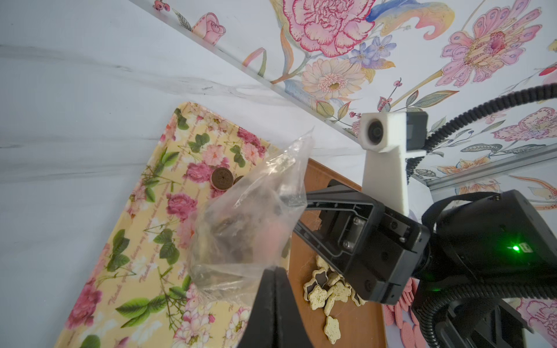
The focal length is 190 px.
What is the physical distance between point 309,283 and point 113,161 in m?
0.296

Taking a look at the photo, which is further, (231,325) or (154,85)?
(154,85)

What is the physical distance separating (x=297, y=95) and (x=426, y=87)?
28.9cm

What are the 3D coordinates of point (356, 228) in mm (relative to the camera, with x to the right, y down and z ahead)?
(66, 45, 159)

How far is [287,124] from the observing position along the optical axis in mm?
410

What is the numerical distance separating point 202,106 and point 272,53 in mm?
201

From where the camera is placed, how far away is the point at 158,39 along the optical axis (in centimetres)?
30.8

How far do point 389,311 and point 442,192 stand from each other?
0.610 m

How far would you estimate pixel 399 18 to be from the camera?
333 mm

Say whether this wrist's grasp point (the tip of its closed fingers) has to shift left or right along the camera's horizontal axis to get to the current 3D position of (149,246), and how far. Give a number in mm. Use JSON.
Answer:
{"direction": "left", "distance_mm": 136}

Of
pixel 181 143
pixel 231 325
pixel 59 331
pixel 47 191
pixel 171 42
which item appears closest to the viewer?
pixel 59 331

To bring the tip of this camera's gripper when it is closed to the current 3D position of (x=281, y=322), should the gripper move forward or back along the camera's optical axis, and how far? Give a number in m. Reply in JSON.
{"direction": "back", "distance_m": 0.032}

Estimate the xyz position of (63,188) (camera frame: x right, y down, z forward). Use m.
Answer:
(-0.208, 0.017, 0.190)

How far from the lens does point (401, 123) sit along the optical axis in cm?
15.5

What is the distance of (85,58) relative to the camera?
0.241 m

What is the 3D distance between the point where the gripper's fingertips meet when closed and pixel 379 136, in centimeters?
13.6

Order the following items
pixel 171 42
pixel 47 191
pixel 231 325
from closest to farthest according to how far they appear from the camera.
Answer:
pixel 47 191 → pixel 231 325 → pixel 171 42

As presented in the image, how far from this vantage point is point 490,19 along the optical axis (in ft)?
1.065

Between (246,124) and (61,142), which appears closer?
(61,142)

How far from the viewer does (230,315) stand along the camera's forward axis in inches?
9.03

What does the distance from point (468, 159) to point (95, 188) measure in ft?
3.103

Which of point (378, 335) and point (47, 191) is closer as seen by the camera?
point (47, 191)

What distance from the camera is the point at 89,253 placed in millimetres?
185

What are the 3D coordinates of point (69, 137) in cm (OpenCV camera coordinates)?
(-21.9, -3.2, 20.7)

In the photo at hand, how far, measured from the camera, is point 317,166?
402 mm

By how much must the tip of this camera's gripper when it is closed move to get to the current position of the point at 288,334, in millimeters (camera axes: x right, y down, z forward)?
(4, -4, -36)

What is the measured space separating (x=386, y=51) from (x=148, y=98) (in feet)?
1.392
